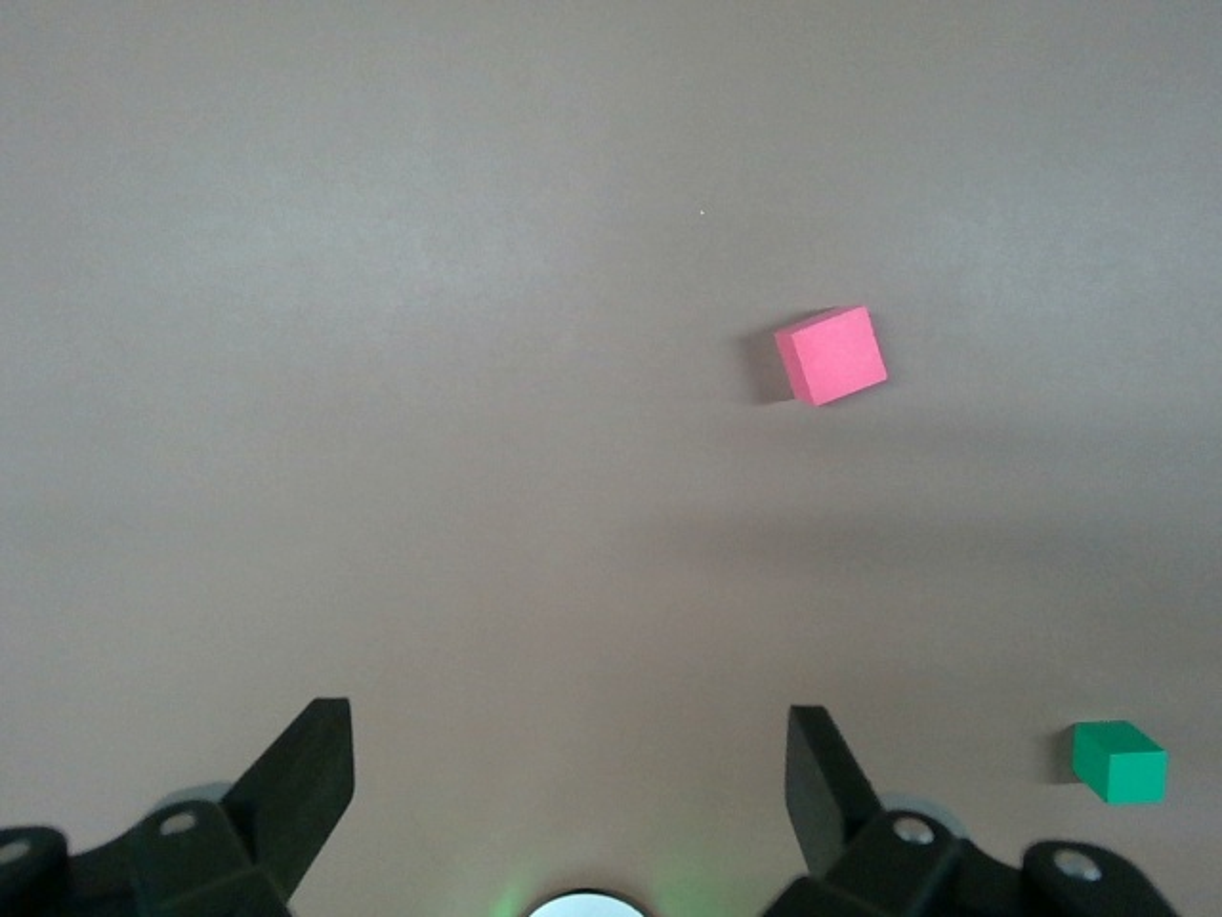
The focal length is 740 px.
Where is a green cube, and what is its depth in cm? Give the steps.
Location: (1117, 759)
Edge pixels: (1120, 721), (1120, 803)
Span in the image = 803 - 721 = 82 px
Actual span ~ 7.1 cm
Distance = focal length * actual span / span in the image = 740 * 7.1 / 82 = 64.1 cm
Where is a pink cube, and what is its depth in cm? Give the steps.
Location: (829, 352)
Edge pixels: (788, 370), (874, 340)
Span in the image = sqrt((874 - 788)**2 + (370 - 340)**2) = 91 px
Actual span ~ 6.7 cm
Distance = focal length * actual span / span in the image = 740 * 6.7 / 91 = 54.5 cm
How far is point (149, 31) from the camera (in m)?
0.566
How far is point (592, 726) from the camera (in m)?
0.681
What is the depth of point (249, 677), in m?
0.671
